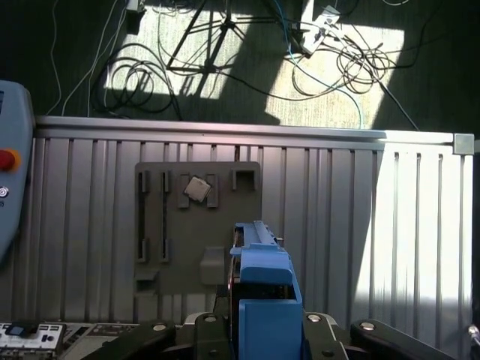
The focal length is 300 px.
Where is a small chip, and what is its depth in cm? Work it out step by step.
Location: (197, 190)
Edge pixels: (188, 184), (207, 195)
Apparent size = sqrt((207 - 188)^2 + (195 - 184)^2) = 22 px
True size: about 3.6 cm
Depth = focal length * true size / apparent size = 300 * 3.6 / 22 = 49.1 cm
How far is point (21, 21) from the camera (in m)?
1.35
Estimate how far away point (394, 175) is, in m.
0.52
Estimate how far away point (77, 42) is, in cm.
135.0
